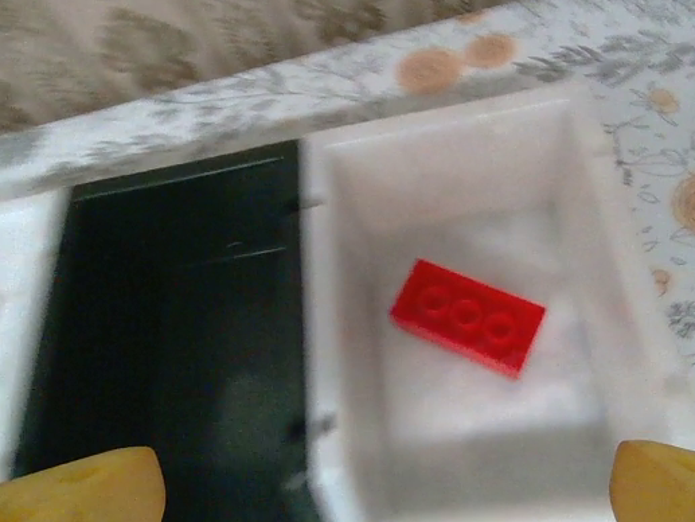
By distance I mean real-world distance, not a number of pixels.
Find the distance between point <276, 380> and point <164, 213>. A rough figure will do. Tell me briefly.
Close to 10 cm.

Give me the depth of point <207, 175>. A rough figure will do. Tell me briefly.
Depth: 24 cm.

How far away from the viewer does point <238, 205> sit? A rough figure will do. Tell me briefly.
About 26 cm from the camera.

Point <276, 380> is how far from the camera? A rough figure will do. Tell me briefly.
Estimated at 27 cm.

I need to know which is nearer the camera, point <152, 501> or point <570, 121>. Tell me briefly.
Pretty sure it's point <152, 501>.

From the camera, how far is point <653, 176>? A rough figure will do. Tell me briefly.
Point <653, 176> sits about 26 cm away.

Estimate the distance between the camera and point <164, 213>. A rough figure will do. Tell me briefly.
Approximately 26 cm.

